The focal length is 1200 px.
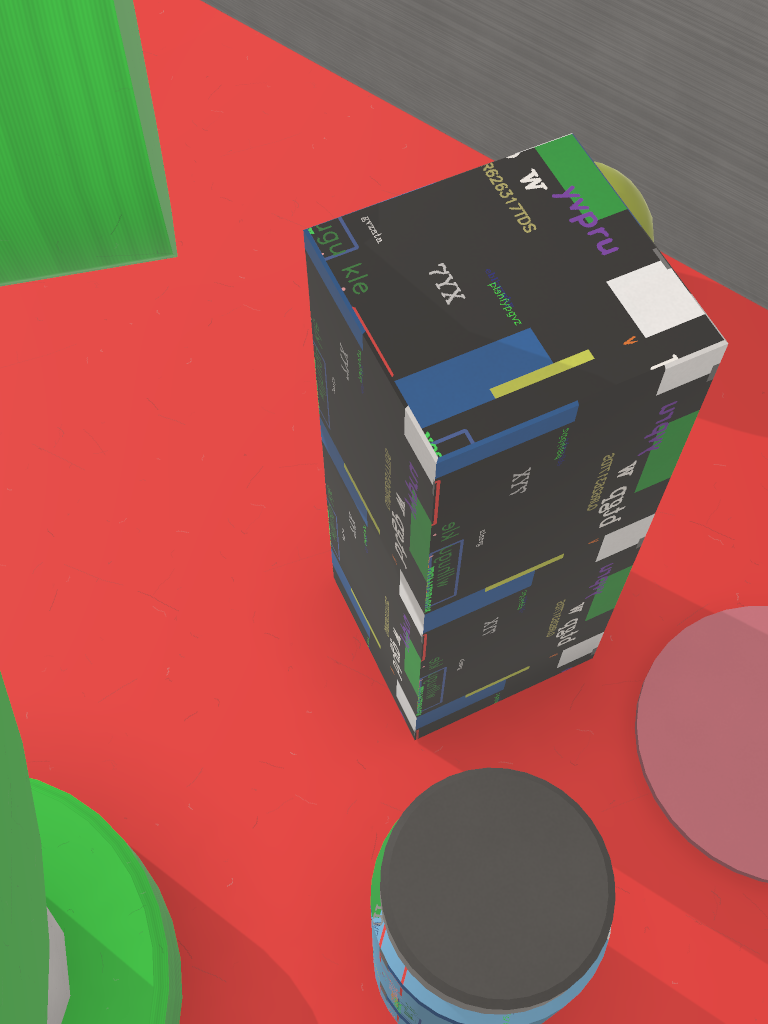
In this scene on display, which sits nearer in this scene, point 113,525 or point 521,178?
point 521,178

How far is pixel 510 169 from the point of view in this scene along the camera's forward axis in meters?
0.293

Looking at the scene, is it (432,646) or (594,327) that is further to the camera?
(432,646)

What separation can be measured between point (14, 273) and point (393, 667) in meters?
0.246

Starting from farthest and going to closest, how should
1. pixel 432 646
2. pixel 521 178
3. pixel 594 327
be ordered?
1. pixel 432 646
2. pixel 521 178
3. pixel 594 327

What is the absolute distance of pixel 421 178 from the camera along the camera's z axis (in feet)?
1.824

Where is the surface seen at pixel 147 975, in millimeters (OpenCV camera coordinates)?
(-71, 140, 361)

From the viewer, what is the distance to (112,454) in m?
0.486

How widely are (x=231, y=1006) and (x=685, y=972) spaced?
0.149 m

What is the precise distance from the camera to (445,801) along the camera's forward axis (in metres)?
0.289

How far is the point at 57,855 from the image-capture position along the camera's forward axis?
377 mm

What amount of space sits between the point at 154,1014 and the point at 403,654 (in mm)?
131

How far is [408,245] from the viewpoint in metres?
0.282

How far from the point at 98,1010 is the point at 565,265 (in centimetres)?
25.4

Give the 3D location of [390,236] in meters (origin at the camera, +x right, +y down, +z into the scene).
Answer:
(0.002, -0.065, 0.283)

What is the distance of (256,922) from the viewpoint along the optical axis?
402 mm

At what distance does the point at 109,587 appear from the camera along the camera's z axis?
0.459 meters
